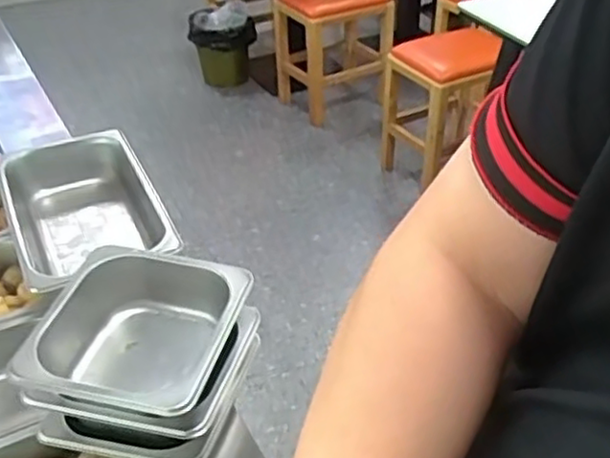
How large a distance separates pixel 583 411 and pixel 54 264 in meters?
0.882

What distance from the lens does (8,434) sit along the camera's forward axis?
2.446ft

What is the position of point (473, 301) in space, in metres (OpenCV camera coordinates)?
(0.081, 0.035, 0.328)

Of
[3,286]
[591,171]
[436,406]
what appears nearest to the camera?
[591,171]

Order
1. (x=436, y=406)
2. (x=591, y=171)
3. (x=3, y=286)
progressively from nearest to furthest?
(x=591, y=171) < (x=436, y=406) < (x=3, y=286)

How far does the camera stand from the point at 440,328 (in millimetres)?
324

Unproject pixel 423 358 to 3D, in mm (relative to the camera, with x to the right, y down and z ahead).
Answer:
(56, 61, 321)

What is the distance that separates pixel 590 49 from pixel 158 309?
0.560 metres

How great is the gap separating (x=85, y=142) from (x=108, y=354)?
0.517 m

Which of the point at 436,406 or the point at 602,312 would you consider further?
the point at 436,406

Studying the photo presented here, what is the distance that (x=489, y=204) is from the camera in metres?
0.317

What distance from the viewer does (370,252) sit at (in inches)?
90.56

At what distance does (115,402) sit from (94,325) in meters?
0.165

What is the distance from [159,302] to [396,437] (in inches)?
18.12

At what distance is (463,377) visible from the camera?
32.7cm

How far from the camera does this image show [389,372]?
0.320 meters

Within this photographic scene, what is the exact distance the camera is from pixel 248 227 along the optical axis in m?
2.399

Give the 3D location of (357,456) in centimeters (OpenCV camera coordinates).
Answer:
(2.5, 10.6, 31.7)

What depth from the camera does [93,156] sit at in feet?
3.661

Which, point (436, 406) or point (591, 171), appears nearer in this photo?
point (591, 171)

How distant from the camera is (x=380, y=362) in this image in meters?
0.322

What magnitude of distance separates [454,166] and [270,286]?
1810 mm
